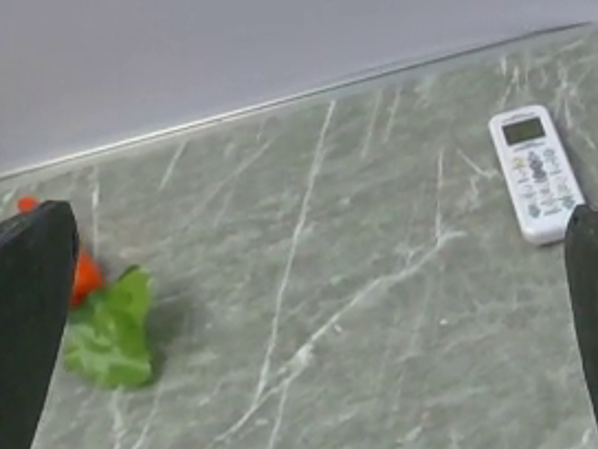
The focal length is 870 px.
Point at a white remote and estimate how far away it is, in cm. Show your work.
Location: (541, 183)
Edges: (508, 183), (567, 165)
Span in the image = √((567 - 508)² + (183 - 165)²) = 62 px
Real span ≈ 4.6 cm
Depth = focal length × real span / span in the image = 870 × 4.6 / 62 = 64.5 cm
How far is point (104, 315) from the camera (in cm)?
65.5
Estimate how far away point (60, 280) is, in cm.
14.2
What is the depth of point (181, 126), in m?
0.851
